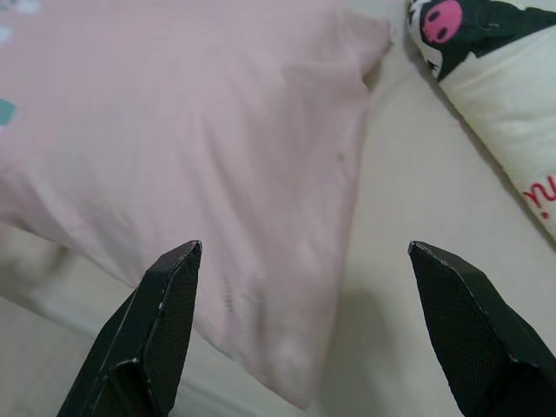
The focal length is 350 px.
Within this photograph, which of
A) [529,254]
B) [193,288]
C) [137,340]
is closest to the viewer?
[137,340]

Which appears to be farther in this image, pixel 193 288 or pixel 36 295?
pixel 36 295

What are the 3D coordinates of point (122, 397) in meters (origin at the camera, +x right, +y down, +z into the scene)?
(-0.029, 0.036, 0.065)

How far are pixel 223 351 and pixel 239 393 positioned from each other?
8.7 centimetres

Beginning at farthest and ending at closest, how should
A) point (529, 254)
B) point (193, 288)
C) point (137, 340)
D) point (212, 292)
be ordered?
point (529, 254) > point (212, 292) > point (193, 288) > point (137, 340)

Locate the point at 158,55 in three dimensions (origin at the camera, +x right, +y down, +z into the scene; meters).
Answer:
(-0.090, -0.112, 0.263)

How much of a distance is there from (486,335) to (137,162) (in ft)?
0.719

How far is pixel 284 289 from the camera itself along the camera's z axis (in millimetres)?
215

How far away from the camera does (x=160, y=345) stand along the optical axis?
0.242 feet

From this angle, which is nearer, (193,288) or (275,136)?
(193,288)

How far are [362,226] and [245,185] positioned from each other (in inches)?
6.08

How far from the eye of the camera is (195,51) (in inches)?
10.41

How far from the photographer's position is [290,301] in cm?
21.3

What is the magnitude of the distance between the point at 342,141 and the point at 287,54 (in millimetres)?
86

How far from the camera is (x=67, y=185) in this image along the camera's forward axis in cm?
25.1

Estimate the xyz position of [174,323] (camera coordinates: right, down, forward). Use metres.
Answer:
(-0.024, 0.028, 0.082)

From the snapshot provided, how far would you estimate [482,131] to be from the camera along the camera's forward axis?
361mm

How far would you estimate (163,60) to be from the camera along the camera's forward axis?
261mm

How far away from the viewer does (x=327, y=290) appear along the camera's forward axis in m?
0.234

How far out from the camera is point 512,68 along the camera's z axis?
0.320 meters

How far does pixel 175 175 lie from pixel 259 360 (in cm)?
12.7

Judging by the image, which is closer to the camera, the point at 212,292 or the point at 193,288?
the point at 193,288

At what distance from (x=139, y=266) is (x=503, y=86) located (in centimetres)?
35.1
